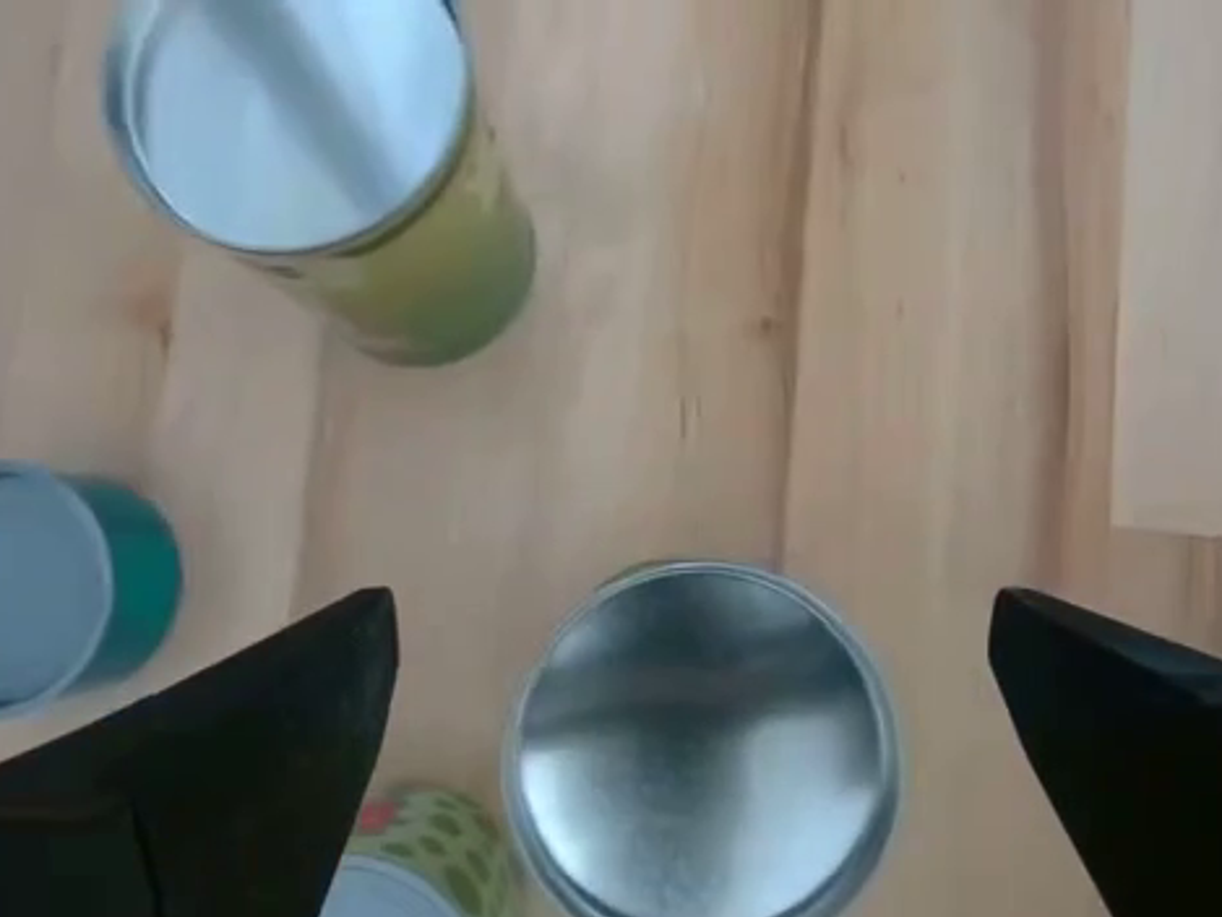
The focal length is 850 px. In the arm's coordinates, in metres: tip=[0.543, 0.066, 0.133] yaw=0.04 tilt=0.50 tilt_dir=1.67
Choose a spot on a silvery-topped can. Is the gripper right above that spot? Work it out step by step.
Silvery-topped can: pixel (699, 743)
Spot straight below the gripper: (698, 612)
Offset right in the picture: about 0.000 m
Offset up in the picture: about -0.023 m
Picture right, in the arm's axes = (cos(yaw), sin(yaw)) = (cos(0.04), sin(0.04)) = (0.999, 0.040)
Picture up, in the arm's axes = (-sin(yaw), cos(yaw)) = (-0.040, 0.999)
Move = offset right * picture right + offset up * picture up = 0.000 * (0.999, 0.040) + (-0.023) * (-0.040, 0.999) = (0.001, -0.023) m
Target = tip + move = (0.543, 0.066) + (0.001, -0.023) = (0.544, 0.043) m
Length of the move = sqrt(0.001^2 + (-0.023)^2) = 0.023 m
Lined up (within 0.02 m)? 0.023 >= 0.02, so no
